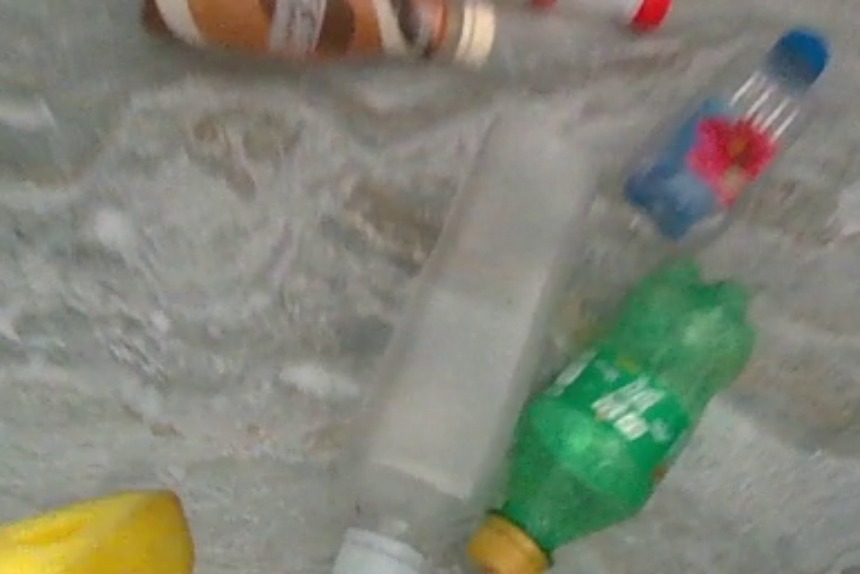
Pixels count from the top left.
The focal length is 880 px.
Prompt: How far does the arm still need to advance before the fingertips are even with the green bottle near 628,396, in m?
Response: Something like 0.211m.

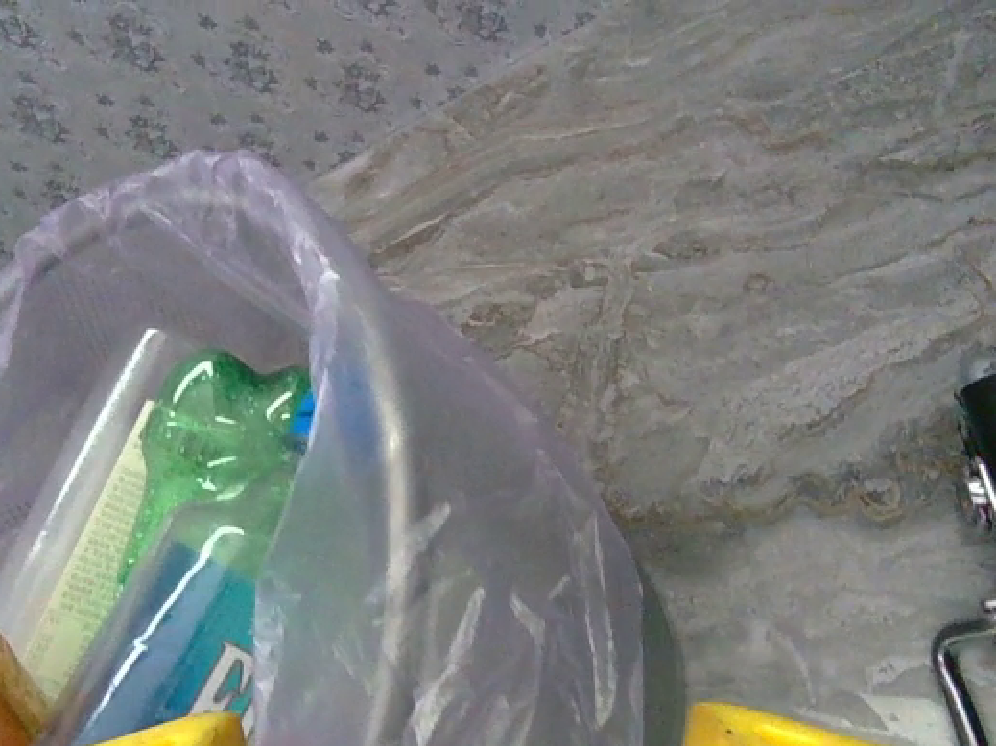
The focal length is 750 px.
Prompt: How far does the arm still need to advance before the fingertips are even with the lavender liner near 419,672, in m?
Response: Something like 0.029m.

